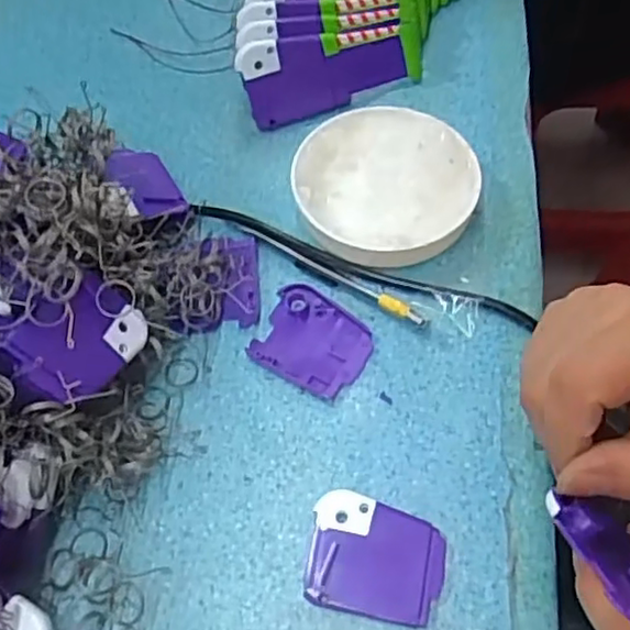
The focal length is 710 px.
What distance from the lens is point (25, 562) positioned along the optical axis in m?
0.34

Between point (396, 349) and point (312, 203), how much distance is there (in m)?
0.10

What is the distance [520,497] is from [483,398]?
0.05m

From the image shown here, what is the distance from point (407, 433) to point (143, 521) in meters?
0.14

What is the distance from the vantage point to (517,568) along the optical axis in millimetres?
328

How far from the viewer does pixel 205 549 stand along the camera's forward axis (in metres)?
0.34

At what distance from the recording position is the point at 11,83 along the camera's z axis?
49.3 cm

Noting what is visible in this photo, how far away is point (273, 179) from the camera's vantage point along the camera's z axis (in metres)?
0.45

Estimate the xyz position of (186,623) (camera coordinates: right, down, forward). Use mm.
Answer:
(-59, 141, 325)

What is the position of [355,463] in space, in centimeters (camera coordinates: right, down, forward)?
(2.0, 7.5, 35.7)

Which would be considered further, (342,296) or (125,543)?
(342,296)

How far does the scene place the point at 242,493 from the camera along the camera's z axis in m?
0.35

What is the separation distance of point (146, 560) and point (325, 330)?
0.15 meters

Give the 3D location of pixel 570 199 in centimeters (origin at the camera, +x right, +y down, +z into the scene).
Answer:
(47.5, -21.5, 131.8)

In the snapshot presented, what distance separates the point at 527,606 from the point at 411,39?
347 mm

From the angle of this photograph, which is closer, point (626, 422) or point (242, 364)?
point (626, 422)

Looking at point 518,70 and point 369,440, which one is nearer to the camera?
point 369,440

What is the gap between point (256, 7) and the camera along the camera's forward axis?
0.46 meters

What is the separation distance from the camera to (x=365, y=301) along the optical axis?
39.8cm

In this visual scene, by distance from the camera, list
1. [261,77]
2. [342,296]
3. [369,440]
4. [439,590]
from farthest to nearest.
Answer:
[261,77], [342,296], [369,440], [439,590]

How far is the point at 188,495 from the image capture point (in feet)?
1.16

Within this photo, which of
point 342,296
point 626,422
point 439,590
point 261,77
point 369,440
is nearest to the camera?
point 626,422

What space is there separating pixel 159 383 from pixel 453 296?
167 millimetres
